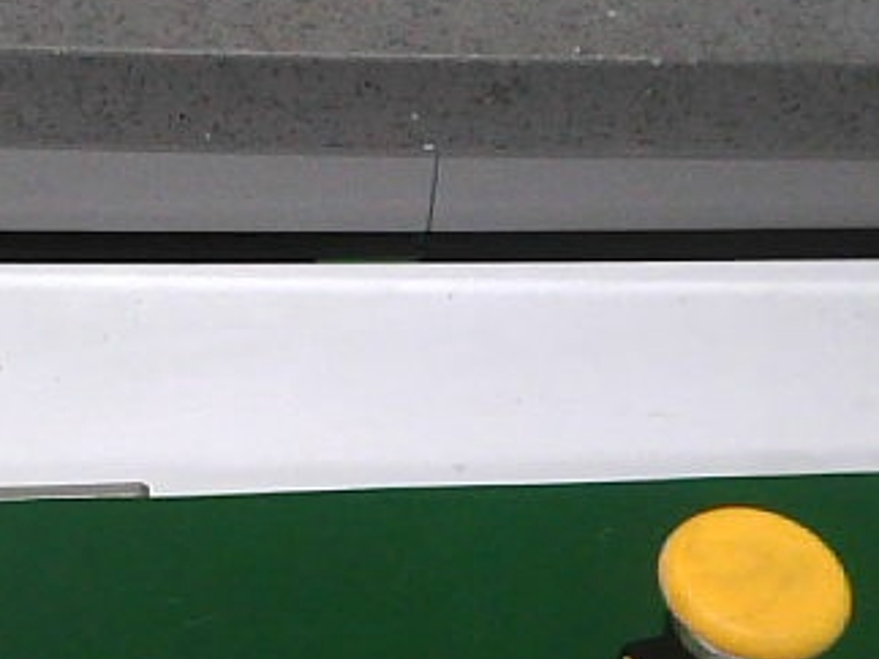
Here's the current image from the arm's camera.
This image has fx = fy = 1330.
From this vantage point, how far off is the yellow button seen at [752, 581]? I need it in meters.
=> 0.273 m
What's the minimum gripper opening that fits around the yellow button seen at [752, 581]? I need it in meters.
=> 0.038 m
